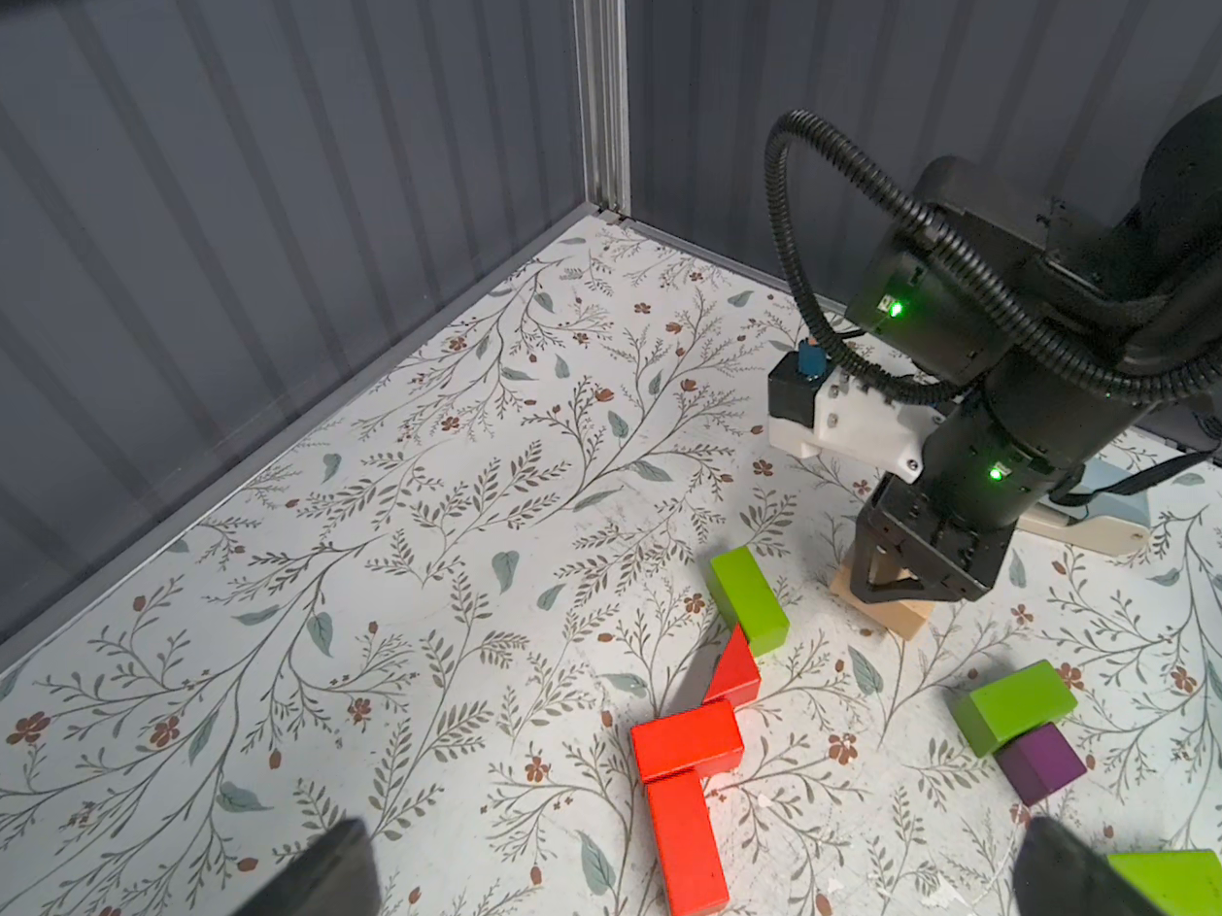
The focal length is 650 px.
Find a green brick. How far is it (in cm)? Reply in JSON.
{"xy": [740, 591], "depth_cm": 42.2}
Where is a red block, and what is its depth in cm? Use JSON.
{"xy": [676, 797], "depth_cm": 34.5}
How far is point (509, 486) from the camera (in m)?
0.498
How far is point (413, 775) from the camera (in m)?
0.371
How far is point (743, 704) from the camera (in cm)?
40.6
